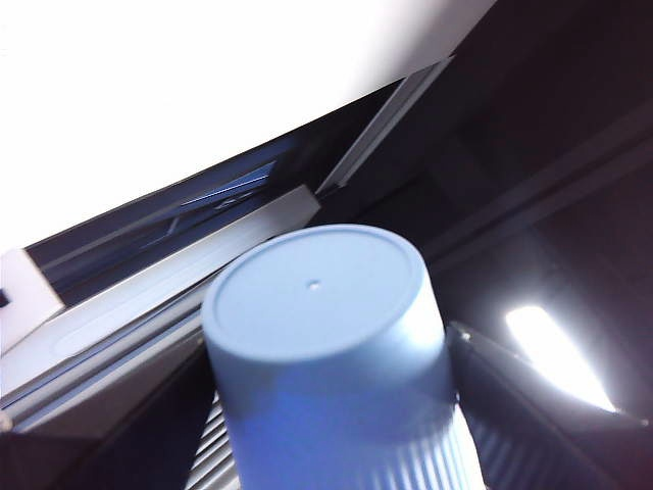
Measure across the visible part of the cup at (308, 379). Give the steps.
Actual size: about 5.5 cm
Endpoints: (221, 401), (447, 346)
Size in pixels = sqrt((447 - 221)^2 + (401 - 346)^2) = 233 px
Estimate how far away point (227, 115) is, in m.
0.763
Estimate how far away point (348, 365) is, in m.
0.092
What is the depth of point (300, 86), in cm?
81.3
